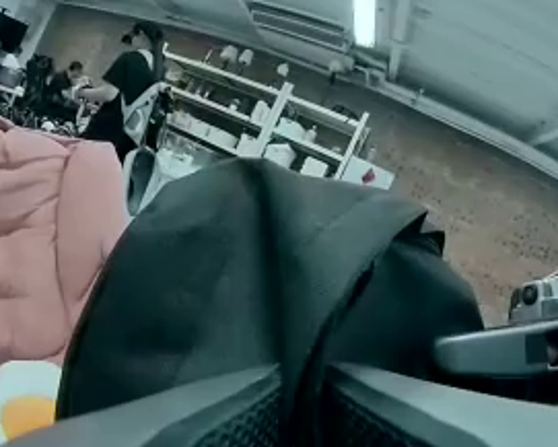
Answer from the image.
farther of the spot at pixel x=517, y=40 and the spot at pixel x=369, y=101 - The spot at pixel x=369, y=101
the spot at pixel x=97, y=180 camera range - 2.4 ft
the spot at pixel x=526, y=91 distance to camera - 8.6 ft
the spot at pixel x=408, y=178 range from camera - 12.3 ft
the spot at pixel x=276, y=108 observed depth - 12.1 ft
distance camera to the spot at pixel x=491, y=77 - 9.1 ft
